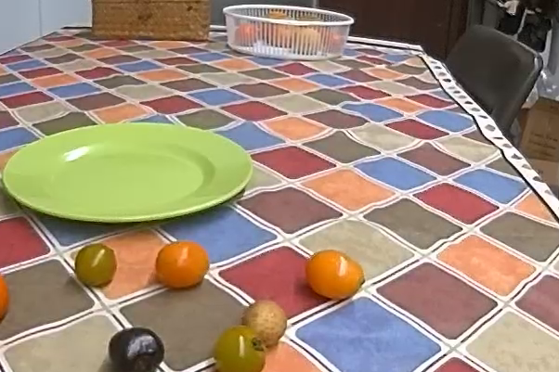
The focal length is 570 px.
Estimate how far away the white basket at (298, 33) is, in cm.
108.9
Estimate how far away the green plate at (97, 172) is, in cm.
49.6
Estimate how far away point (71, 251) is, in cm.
40.4
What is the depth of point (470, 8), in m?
2.19
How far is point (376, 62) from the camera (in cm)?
103.5
